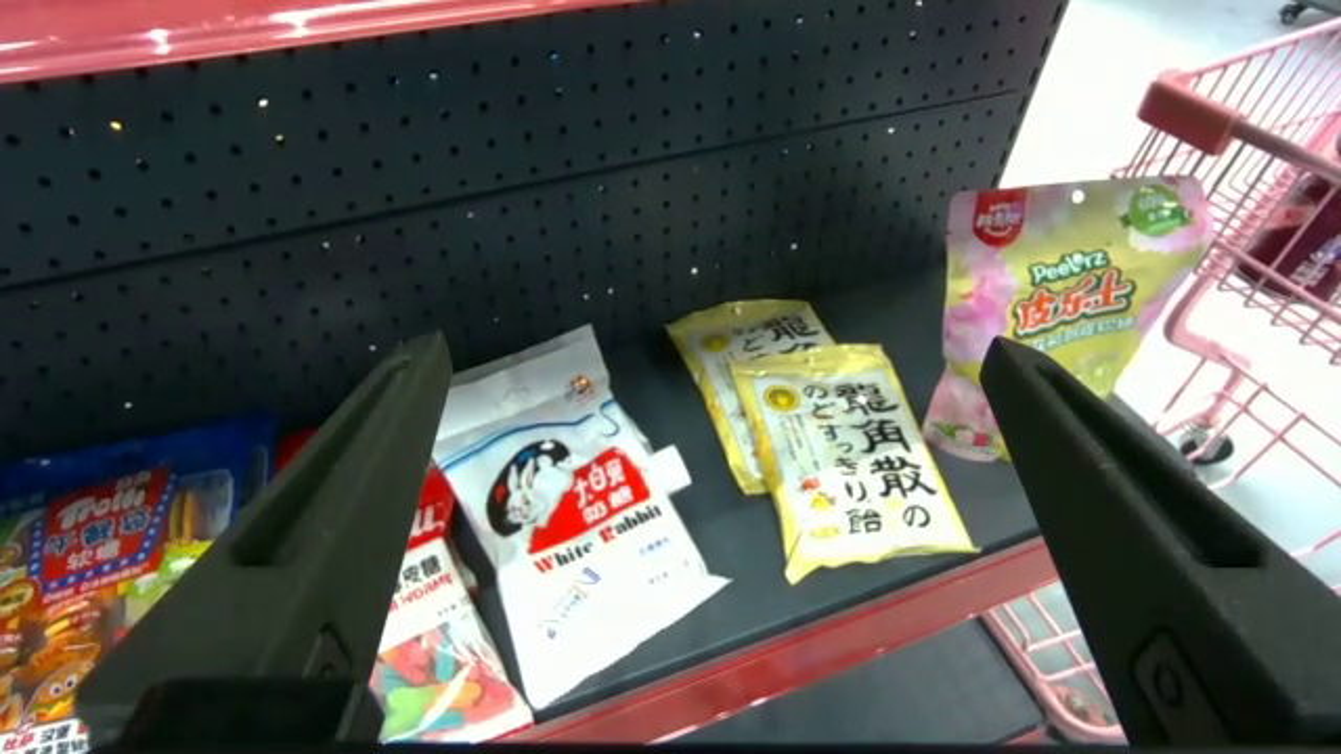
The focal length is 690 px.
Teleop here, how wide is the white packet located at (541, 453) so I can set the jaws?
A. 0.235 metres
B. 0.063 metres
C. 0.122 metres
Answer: C. 0.122 metres
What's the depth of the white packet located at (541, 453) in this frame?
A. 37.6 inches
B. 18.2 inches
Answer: B. 18.2 inches
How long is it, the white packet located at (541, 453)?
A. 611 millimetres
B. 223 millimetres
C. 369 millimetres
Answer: B. 223 millimetres
